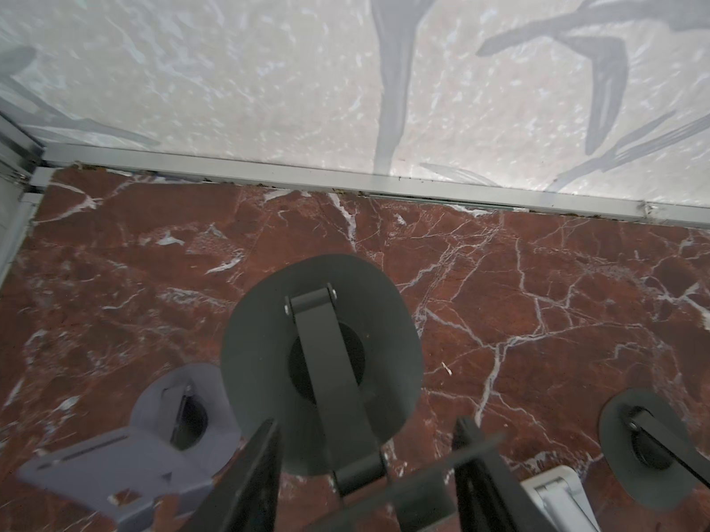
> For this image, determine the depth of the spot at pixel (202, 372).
About 256 mm
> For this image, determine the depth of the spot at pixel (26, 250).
About 285 mm
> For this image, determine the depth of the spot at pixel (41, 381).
About 251 mm
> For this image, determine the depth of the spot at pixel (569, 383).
About 259 mm
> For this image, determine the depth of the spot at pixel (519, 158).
About 305 mm
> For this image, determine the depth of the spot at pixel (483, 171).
About 327 mm
